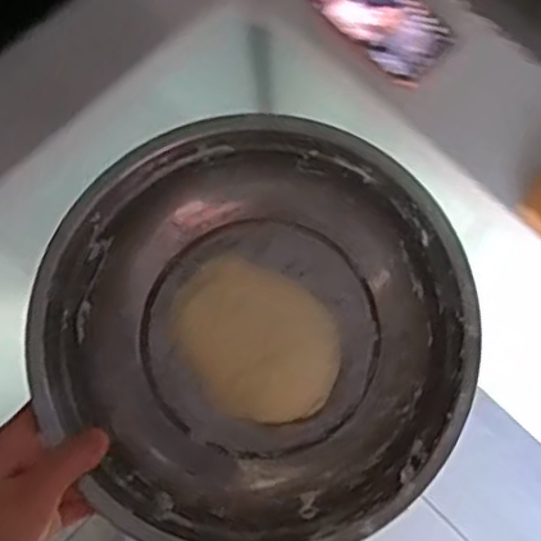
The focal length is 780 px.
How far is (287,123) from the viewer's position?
0.452m

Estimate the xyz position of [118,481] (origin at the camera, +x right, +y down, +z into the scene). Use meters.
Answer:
(-0.081, 0.113, 0.437)

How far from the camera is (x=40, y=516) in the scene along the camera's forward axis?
0.401m

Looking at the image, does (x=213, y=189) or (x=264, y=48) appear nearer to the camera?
(x=213, y=189)

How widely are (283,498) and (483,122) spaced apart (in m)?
0.420

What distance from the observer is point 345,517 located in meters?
0.434

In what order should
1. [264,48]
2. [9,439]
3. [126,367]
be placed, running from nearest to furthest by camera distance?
1. [9,439]
2. [126,367]
3. [264,48]

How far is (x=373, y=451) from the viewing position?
46.3cm

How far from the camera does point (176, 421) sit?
0.480 metres

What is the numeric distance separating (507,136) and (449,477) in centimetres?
81.2

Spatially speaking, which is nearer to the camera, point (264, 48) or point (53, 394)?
point (53, 394)

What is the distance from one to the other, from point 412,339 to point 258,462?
0.117m

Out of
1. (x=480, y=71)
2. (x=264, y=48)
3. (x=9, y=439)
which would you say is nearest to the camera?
(x=9, y=439)

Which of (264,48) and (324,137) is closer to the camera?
(324,137)

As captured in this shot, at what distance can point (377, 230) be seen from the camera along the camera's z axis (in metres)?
0.482

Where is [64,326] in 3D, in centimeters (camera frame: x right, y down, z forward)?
(-11.3, 3.0, 44.9)

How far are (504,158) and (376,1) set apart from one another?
0.194 m

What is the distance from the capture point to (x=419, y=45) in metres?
0.718

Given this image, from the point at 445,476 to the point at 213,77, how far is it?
82.6 cm

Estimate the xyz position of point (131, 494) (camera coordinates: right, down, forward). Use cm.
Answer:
(-7.4, 12.0, 43.6)

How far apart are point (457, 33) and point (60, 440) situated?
516 mm

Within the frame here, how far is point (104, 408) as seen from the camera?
1.505 ft

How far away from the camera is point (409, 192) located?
0.450 metres
